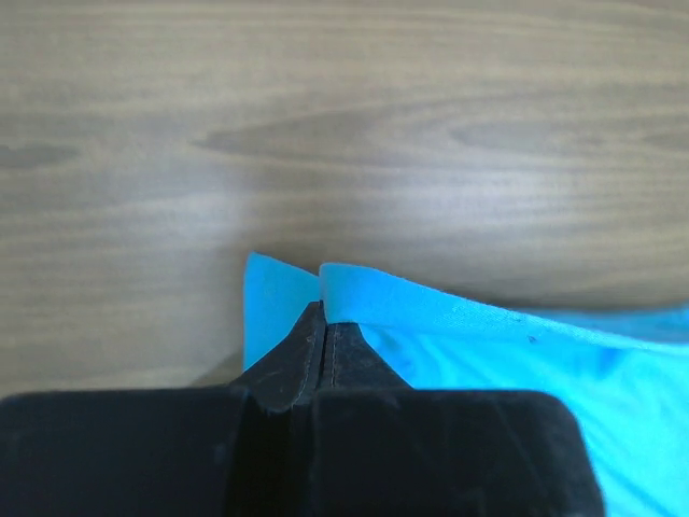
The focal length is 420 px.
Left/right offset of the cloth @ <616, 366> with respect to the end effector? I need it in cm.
16.2 centimetres right
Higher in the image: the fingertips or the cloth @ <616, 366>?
The fingertips
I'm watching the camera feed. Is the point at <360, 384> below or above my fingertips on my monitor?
Below
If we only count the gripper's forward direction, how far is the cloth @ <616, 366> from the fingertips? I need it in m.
Around 0.024 metres
